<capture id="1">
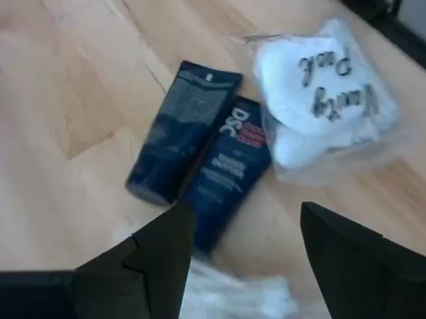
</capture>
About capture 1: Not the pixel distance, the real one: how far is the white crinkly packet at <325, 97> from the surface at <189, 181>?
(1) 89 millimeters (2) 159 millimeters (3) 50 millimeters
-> (1) 89 millimeters
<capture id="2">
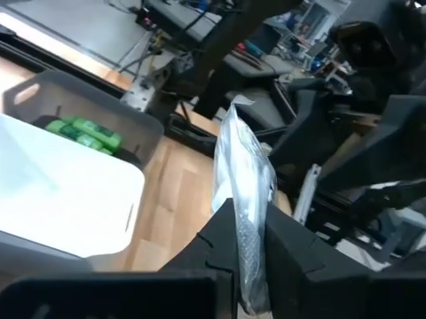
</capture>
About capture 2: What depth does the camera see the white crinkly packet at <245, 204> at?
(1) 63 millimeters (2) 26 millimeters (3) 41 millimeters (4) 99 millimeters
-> (4) 99 millimeters
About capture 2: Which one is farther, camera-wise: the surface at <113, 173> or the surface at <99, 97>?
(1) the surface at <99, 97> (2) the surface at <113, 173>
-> (1) the surface at <99, 97>
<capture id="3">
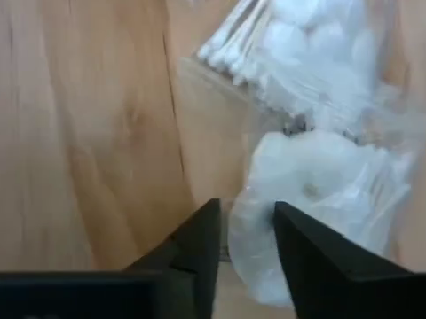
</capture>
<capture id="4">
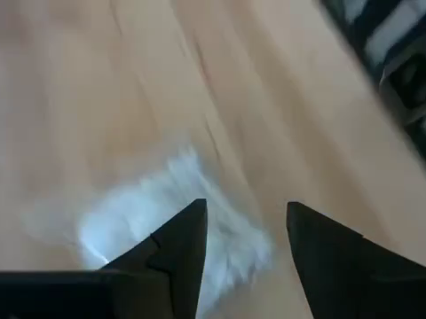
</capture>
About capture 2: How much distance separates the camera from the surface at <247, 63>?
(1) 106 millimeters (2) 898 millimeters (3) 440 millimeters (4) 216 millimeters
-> (2) 898 millimeters
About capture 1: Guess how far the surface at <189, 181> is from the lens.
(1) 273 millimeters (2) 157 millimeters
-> (2) 157 millimeters
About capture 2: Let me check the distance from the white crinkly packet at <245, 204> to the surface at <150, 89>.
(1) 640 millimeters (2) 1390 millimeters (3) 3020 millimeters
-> (1) 640 millimeters
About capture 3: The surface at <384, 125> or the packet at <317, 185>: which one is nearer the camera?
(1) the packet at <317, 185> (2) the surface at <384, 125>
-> (1) the packet at <317, 185>
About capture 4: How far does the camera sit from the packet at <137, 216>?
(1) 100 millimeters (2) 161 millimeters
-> (2) 161 millimeters
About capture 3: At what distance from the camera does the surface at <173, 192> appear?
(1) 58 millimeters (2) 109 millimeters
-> (2) 109 millimeters
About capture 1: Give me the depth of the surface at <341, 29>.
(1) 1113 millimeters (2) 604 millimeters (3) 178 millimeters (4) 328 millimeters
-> (3) 178 millimeters
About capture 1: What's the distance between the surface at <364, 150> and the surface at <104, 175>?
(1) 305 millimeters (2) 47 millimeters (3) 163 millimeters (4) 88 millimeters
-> (3) 163 millimeters
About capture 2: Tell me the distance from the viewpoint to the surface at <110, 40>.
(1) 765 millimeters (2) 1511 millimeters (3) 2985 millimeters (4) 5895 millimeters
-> (3) 2985 millimeters
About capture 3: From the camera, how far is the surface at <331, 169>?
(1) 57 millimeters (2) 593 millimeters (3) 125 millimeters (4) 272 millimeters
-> (3) 125 millimeters
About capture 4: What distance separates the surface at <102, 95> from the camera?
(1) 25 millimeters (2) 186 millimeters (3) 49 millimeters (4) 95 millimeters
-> (2) 186 millimeters
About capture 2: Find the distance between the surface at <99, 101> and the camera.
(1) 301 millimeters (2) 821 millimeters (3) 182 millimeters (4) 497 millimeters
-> (4) 497 millimeters
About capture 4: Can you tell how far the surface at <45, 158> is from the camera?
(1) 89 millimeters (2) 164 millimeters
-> (2) 164 millimeters
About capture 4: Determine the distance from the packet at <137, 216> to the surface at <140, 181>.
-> 20 millimeters
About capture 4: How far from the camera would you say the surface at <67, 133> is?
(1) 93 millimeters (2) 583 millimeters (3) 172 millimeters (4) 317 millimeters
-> (3) 172 millimeters
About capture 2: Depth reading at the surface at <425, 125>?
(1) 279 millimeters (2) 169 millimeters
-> (2) 169 millimeters
